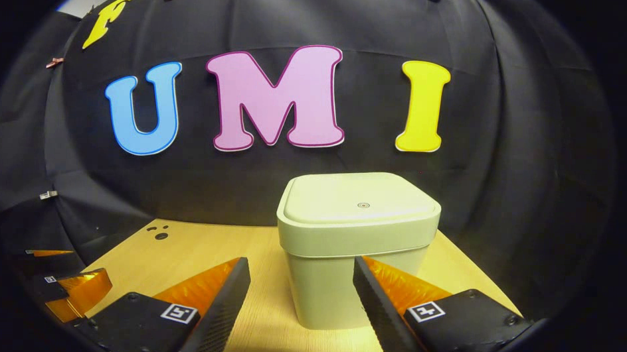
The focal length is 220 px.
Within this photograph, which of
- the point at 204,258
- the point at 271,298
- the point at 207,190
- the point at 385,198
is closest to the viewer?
the point at 385,198

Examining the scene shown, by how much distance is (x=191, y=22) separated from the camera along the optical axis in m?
0.371

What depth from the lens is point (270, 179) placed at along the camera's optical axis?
60.8 centimetres

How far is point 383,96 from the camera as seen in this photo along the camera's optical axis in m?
0.496

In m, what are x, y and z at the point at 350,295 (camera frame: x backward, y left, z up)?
(-0.236, -0.051, -0.177)

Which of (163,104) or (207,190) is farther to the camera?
(207,190)

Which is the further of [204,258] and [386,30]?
[204,258]

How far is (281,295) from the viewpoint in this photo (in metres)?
0.402

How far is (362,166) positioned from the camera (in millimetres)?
589

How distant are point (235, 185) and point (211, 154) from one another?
13.1 centimetres

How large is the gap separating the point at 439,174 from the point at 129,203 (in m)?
1.196

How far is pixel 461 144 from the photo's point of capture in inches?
22.01

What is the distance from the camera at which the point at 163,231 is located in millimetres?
663

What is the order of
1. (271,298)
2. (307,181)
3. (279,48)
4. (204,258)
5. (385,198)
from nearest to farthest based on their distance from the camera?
1. (385,198)
2. (307,181)
3. (271,298)
4. (279,48)
5. (204,258)

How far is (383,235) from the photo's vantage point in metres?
0.198

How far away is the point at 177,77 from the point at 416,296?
0.670 meters

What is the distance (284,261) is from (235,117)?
1.475 ft

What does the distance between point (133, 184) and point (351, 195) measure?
0.791 m

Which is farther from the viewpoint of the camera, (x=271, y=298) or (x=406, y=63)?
(x=406, y=63)

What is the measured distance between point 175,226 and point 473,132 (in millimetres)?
1152

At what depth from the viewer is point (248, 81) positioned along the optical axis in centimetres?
46.7

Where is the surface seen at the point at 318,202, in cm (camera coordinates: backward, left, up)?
(-24.9, -0.6, -3.5)

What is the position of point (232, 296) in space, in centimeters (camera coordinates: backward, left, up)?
(-9.5, 4.3, -7.6)
